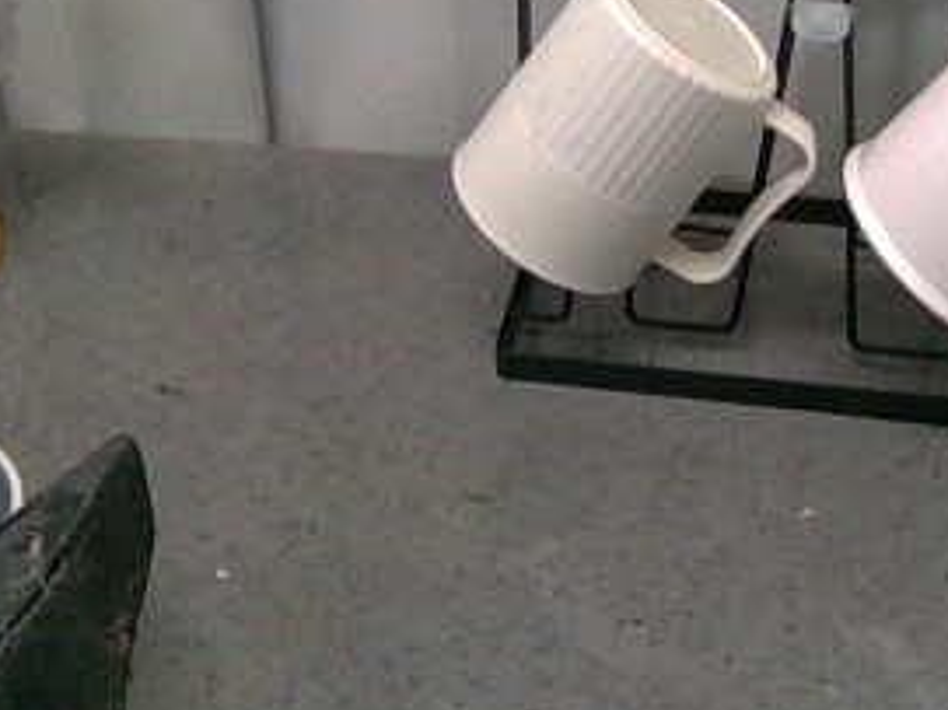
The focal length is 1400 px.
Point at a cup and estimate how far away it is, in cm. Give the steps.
Location: (645, 82)
Edge pixels: (545, 277), (741, 22)
Size in pixels = √((741 - 545)² + (277 - 22)²) = 322 px
Actual size ≈ 11.3 cm
Distance from the camera = focal length · actual size / size in pixels = 1400 · 11.3 / 322 = 49.1 cm
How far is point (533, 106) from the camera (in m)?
0.481
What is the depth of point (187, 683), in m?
0.420
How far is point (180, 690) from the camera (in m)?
0.417
